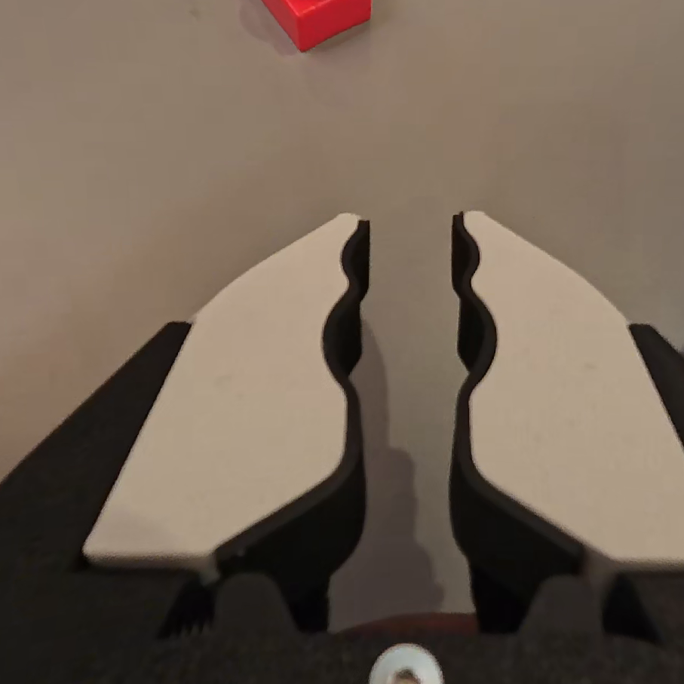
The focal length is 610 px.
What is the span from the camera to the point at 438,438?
18.8 cm

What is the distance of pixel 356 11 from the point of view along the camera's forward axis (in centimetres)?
21.0

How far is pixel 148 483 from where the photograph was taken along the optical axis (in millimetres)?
76

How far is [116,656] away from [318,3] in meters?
0.200

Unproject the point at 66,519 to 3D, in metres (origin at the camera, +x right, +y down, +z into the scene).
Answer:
(-0.029, 0.018, 0.073)

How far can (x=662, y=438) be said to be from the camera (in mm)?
73

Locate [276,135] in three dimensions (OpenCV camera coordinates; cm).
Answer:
(-2.1, -7.4, 21.0)

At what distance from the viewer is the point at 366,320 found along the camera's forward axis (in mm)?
196

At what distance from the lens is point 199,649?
0.057 m

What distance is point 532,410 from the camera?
7.9cm

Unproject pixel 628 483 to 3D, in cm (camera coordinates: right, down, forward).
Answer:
(3.4, 1.6, 6.9)

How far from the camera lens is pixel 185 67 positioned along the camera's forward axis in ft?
0.710

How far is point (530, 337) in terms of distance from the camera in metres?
0.090
